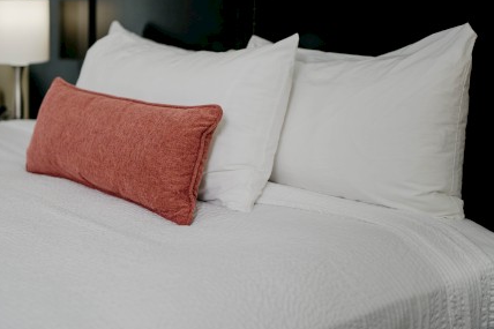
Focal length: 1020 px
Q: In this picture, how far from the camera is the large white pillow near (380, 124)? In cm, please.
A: About 279.3 cm
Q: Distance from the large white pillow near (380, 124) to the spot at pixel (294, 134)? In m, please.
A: About 0.254 m
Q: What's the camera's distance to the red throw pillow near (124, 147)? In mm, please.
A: About 2812 mm
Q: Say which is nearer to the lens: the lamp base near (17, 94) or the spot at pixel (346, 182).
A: The spot at pixel (346, 182)
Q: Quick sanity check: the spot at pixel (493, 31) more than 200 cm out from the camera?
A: Yep
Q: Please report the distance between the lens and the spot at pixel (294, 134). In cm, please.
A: About 292.1 cm
